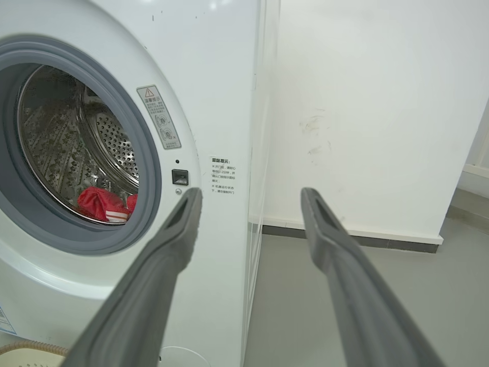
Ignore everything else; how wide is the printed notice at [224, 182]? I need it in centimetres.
3.2 centimeters
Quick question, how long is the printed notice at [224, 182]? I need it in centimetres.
4.8 centimeters
